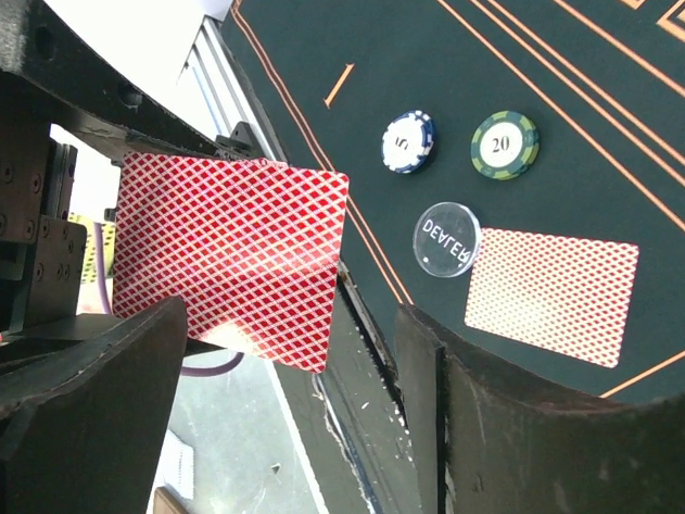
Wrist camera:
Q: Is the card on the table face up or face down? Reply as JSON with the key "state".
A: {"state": "face down"}
Q: Is the green chip at (504, 145) less than 70 centimeters out from the lens?
A: Yep
Q: does the camera sit more than 88 centimeters from point (220, 380)
A: Nope
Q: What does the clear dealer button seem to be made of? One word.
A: Plastic
Q: Judge whether point (494, 474) lies more than 20 centimeters away from the camera.
A: Nope
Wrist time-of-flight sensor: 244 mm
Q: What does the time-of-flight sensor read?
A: The time-of-flight sensor reads 244 mm.
Q: Depth-wise, which is further back, point (244, 318) or the blue-white chip at (408, 142)?
A: The blue-white chip at (408, 142)
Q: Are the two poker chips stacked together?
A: No, they lie apart.
